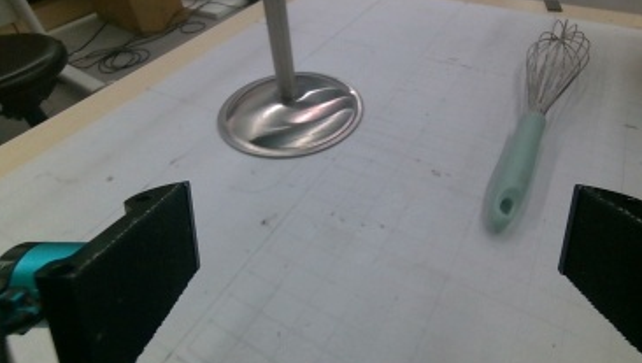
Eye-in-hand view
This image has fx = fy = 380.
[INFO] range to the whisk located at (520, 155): 29.2 cm.
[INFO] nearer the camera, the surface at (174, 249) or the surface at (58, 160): The surface at (174, 249).
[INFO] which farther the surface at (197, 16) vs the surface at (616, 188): The surface at (197, 16).
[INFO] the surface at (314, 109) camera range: 38.3 cm.
